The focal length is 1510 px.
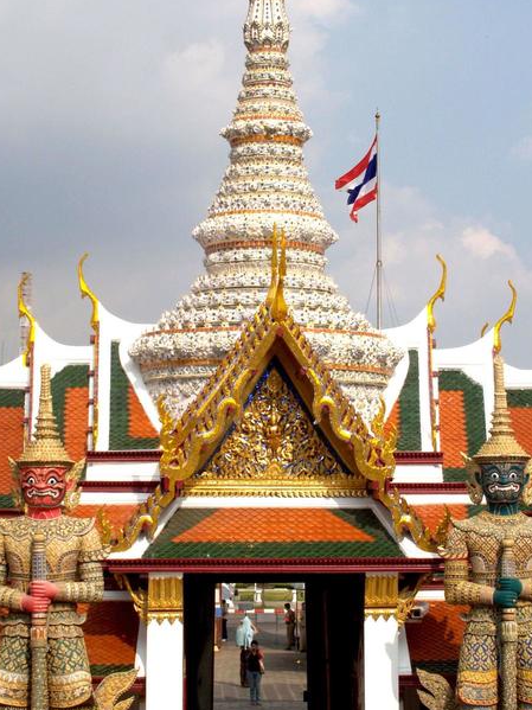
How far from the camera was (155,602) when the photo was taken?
16840 mm

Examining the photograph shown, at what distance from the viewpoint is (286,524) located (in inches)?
675

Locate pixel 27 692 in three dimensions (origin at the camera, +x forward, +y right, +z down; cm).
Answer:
(1561, -244, 346)

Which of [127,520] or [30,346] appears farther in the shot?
[30,346]

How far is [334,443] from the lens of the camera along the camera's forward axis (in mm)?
17461

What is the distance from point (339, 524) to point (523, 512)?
2.20 metres

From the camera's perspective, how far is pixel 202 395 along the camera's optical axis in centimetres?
1718

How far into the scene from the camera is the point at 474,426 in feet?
68.3

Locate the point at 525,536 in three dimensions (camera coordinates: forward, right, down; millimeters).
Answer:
(16027, 2748, 1918)

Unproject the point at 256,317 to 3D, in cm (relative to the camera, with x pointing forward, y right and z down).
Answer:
(1711, -11, -43)

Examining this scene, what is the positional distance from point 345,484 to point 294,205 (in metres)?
5.64

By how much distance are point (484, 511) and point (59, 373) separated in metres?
6.54

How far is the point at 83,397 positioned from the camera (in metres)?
21.1

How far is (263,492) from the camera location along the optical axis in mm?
17489

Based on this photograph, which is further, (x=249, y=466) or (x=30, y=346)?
(x=30, y=346)

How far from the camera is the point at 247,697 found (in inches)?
1111

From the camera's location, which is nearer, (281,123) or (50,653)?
(50,653)

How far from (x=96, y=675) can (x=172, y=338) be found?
5.33m

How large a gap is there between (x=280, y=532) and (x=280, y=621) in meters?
32.0

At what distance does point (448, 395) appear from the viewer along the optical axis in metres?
21.2

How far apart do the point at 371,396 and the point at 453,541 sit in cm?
486
